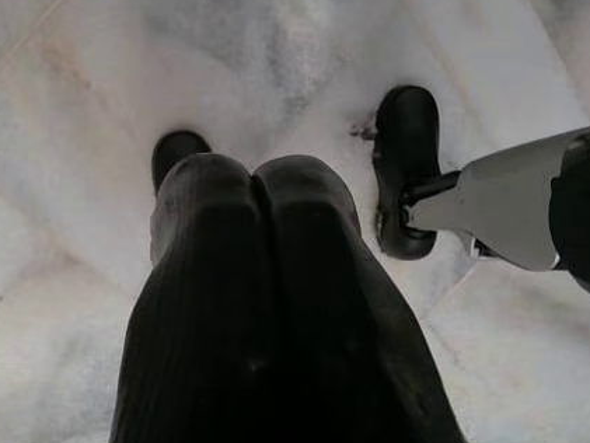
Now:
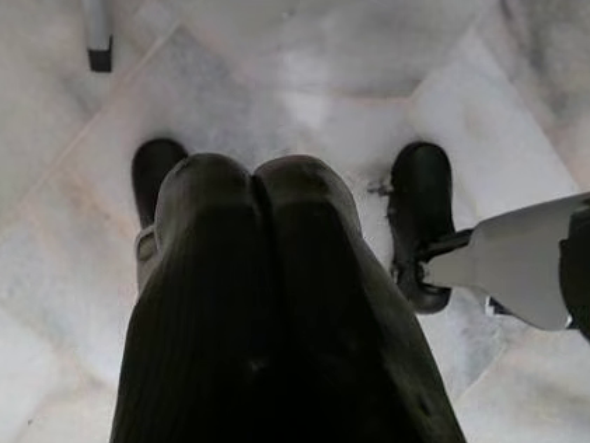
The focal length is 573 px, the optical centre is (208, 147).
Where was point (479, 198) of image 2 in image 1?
[472, 88]
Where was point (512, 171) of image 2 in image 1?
[507, 63]
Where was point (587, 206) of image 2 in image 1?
moved
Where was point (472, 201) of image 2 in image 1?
[464, 90]
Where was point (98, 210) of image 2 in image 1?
[78, 78]
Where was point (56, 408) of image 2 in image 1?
[27, 285]
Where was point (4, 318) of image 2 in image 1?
out of view
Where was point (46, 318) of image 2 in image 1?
[20, 190]
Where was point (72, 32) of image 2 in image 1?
out of view
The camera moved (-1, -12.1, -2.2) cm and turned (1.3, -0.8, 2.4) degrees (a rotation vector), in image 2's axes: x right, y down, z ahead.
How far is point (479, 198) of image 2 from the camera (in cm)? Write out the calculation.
Match in image 1: (472, 88)
Lens distortion: small
With the camera's turn undone = (472, 88) rotated by (-1.3, 0.8, -2.4) degrees = (479, 90)
Parallax in y = 90 - 198 = -108 px
Pixels from centre = 90 - 147 = -57 px
Depth = (focal length * move down - pixels from centre * move ahead) / parallax = (573 * (-12.1) - (-57) * (-2.2)) / (-108) = (-6933.3 - 125.4) / (-108) = -7058.7 / (-108) = 65.4 cm
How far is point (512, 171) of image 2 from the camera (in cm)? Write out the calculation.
Match in image 1: (507, 63)
Lens distortion: small
With the camera's turn undone = (507, 63) rotated by (-1.3, 0.8, -2.4) degrees = (513, 63)
Parallax in y = 63 - 171 = -108 px
Pixels from centre = 63 - 147 = -84 px
Depth = (focal length * move down - pixels from centre * move ahead) / parallax = (573 * (-12.1) - (-84) * (-2.2)) / (-108) = (-6933.3 - 184.8) / (-108) = -7118.1 / (-108) = 65.9 cm
